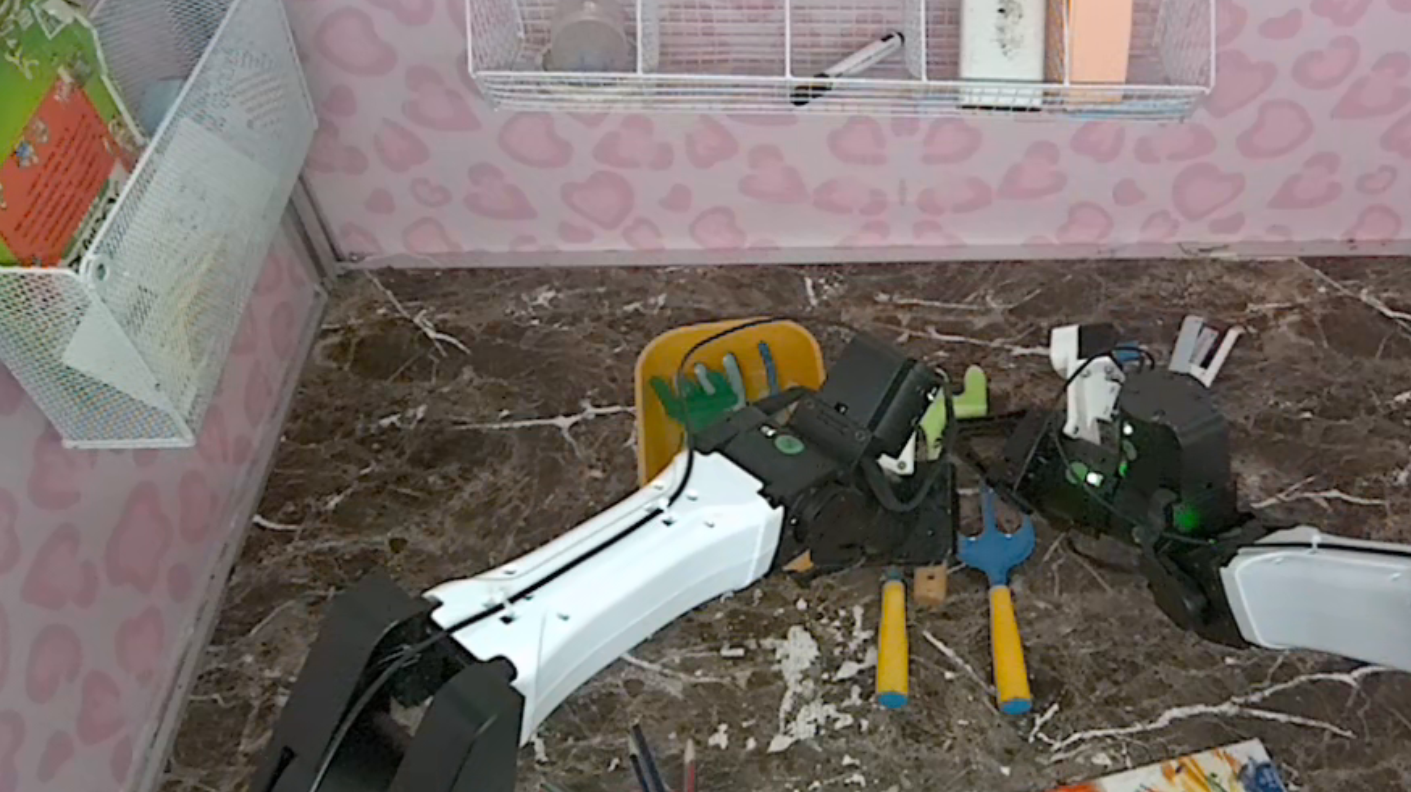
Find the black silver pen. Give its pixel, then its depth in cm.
(806, 92), 92.6 cm
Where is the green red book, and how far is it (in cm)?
(10, 150), 72.7 cm
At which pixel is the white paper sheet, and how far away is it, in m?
(188, 241), 0.867 m
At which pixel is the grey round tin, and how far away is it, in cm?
(583, 42), 98.7 cm
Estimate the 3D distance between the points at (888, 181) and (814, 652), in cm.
48.7
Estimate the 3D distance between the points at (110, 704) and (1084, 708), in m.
0.751
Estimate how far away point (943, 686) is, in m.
0.940
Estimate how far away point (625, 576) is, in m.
0.541
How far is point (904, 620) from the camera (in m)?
0.965
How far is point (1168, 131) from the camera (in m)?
1.170
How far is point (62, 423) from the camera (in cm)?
80.3
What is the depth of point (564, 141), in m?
1.166
